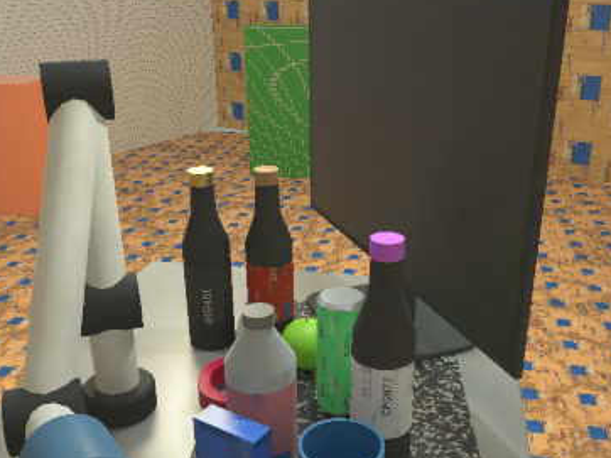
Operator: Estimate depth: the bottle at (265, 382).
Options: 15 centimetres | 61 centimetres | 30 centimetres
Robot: 61 centimetres
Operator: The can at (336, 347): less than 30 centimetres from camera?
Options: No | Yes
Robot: No
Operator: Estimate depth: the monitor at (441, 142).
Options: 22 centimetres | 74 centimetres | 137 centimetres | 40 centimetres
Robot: 74 centimetres
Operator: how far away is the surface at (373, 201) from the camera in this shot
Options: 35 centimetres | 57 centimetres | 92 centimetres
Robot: 92 centimetres
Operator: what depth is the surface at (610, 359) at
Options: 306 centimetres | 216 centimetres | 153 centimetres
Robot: 216 centimetres
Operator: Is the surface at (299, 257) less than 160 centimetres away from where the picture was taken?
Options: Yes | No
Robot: No
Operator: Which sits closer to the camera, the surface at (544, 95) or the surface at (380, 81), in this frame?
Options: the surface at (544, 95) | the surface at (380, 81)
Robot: the surface at (544, 95)
